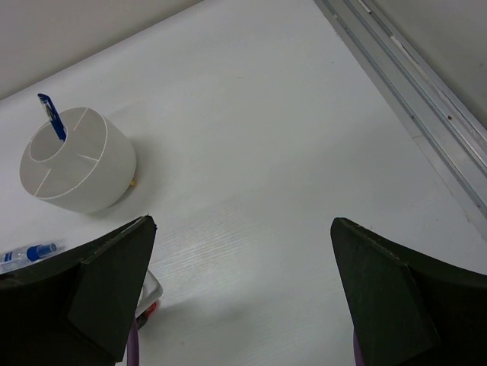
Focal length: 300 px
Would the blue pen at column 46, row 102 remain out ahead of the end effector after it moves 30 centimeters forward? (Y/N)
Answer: N.
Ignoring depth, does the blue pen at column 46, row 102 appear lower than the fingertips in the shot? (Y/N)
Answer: N.
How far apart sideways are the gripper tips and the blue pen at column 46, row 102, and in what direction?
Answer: 25.1 centimeters left.
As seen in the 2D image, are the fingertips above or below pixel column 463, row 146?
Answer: Below.
